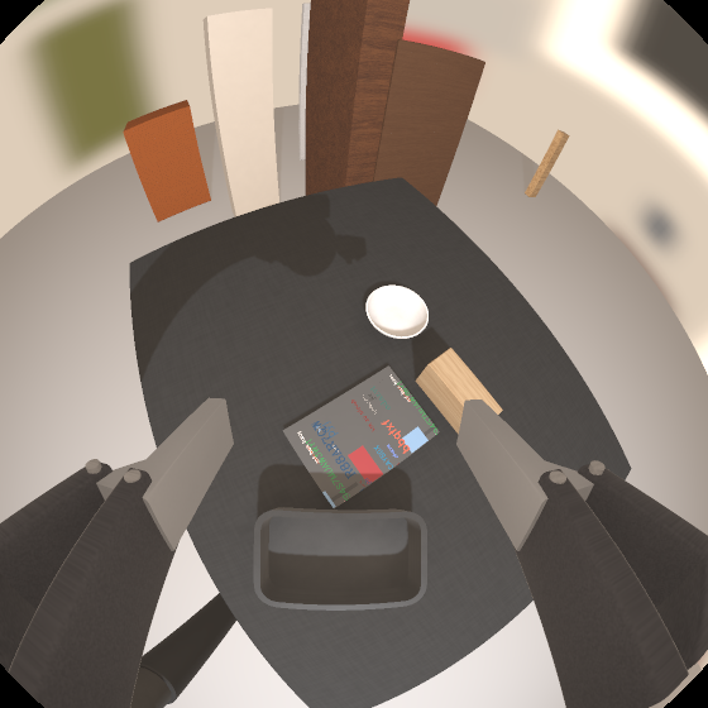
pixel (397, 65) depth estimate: 69.3 cm.
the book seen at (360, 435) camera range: 39.6 cm.
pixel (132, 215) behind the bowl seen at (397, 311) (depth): 131.0 cm.
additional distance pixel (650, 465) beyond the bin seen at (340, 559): 92.8 cm.
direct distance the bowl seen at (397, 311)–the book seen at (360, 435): 22.6 cm.
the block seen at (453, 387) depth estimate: 38.0 cm.
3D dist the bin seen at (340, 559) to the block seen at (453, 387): 27.9 cm.
